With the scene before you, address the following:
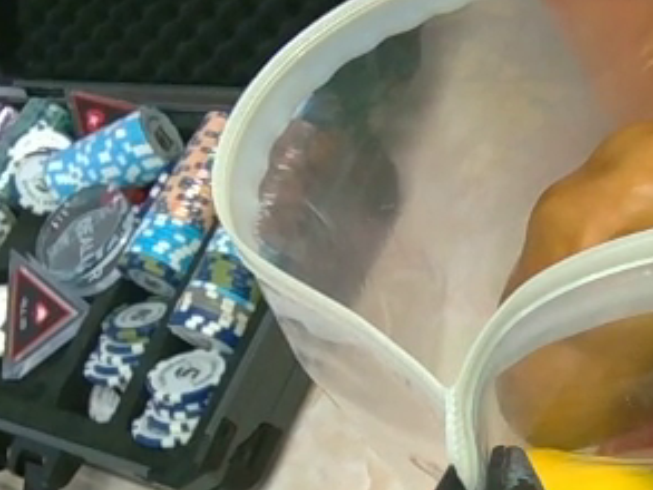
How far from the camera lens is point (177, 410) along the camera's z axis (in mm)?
457

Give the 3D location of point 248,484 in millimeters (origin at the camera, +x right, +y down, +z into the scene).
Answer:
(-36, 113, 457)

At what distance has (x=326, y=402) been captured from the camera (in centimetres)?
48.3

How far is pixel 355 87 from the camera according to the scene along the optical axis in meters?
0.206

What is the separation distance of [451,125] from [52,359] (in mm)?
375

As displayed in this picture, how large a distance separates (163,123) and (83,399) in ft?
0.535

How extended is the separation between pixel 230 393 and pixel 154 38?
0.273 m

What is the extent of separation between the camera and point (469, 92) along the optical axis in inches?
8.60

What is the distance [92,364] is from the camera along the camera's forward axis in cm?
50.4

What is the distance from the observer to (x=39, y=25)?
2.282ft

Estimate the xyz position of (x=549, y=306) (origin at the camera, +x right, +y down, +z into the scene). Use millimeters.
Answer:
(32, 9, 133)

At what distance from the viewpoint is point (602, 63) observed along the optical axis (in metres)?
0.223

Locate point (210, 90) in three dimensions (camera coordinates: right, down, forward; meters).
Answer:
(-0.062, -0.086, 0.573)

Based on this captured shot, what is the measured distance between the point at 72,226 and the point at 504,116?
376 millimetres

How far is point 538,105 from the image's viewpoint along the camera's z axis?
22.5cm

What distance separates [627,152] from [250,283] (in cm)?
26.9

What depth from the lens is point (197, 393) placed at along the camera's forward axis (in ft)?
1.494
